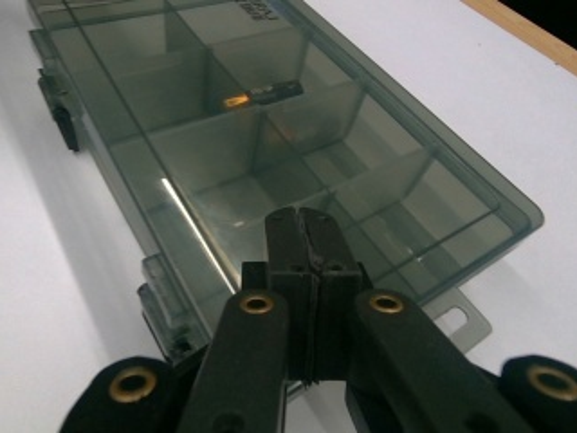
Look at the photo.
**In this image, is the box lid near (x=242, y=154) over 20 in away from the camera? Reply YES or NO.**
NO.

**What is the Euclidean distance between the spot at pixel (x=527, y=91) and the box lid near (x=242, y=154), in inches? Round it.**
9

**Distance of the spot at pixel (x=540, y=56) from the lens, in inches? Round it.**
13

